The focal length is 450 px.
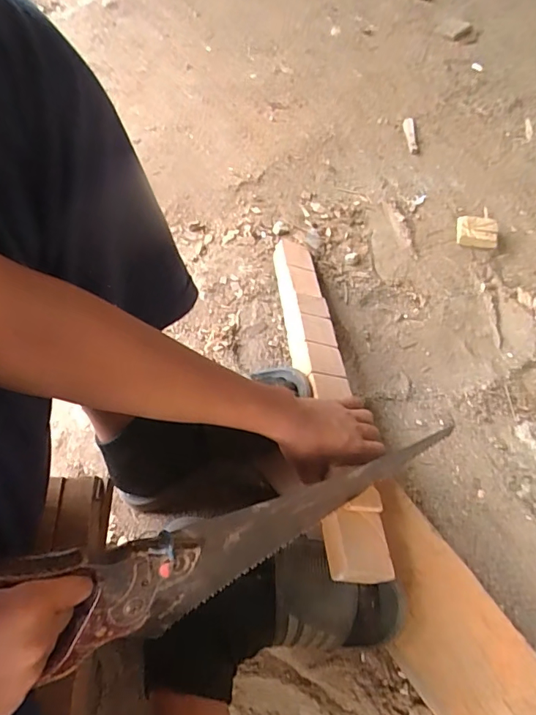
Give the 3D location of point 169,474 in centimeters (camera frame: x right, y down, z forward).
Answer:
(-11.7, 13.9, 53.4)

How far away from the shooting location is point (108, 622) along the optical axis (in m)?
0.31

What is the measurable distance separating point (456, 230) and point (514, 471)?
42.7 cm

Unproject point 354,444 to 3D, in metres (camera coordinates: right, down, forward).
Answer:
(0.086, 0.087, 0.450)

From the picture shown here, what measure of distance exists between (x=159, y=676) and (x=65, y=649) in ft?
0.42

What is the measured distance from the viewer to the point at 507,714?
425 millimetres

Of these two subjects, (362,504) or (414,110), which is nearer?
(362,504)

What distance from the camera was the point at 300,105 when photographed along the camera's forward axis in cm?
98.5

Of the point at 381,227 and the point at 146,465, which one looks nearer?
the point at 146,465

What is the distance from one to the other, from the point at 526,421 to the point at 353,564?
0.37 metres

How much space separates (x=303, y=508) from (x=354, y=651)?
0.712 feet

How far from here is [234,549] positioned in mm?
370

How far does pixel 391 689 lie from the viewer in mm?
477

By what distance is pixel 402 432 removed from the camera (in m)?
0.62

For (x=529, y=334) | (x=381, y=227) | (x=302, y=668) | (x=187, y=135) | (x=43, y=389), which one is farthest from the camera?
(x=187, y=135)

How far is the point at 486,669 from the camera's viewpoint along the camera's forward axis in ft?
1.42

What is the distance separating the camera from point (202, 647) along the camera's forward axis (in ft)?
1.36

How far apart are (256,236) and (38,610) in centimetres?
65.5

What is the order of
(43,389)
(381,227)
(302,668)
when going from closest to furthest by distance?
(43,389) < (302,668) < (381,227)

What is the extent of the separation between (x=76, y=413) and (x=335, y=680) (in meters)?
0.45

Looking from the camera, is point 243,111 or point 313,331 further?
point 243,111

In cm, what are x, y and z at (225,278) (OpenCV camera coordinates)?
(-6.9, -12.9, 73.5)

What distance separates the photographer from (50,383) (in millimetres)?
276
